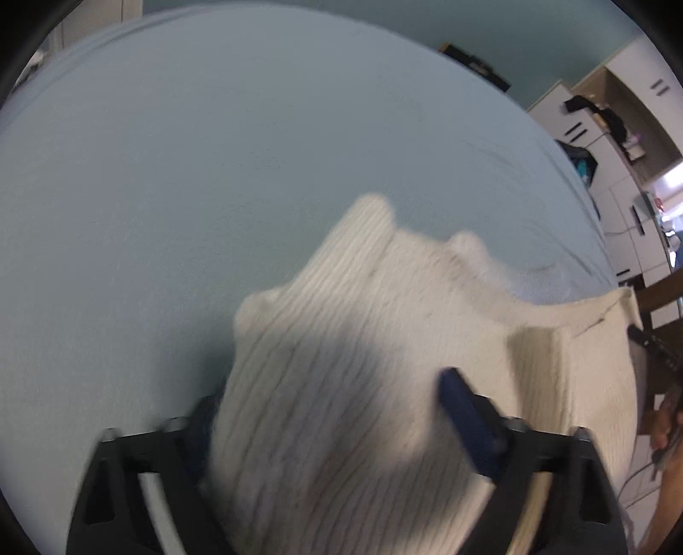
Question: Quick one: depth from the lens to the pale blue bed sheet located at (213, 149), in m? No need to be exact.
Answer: 0.13

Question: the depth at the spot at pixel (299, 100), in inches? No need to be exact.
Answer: 7

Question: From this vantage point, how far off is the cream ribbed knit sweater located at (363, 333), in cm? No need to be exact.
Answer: 12

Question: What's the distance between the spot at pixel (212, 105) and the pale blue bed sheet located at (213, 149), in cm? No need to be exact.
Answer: 6

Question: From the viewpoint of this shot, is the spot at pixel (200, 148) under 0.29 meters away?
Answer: Yes.

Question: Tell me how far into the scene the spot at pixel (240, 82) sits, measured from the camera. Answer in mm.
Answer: 158

